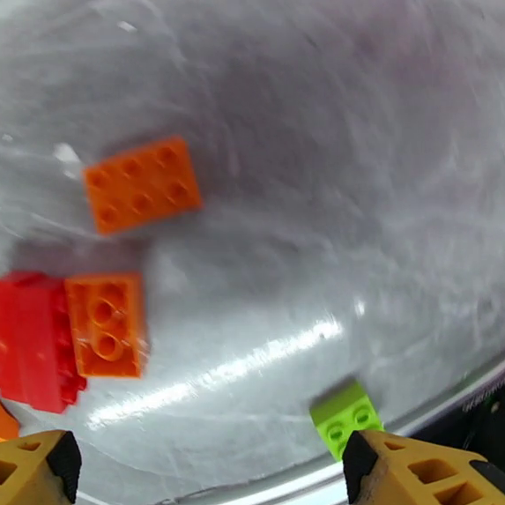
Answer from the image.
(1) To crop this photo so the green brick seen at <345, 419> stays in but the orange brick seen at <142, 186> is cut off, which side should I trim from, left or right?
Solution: Left
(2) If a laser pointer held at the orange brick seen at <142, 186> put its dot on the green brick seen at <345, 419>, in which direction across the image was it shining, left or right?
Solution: Right
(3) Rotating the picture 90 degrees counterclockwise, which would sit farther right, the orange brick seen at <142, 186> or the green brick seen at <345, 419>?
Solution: The green brick
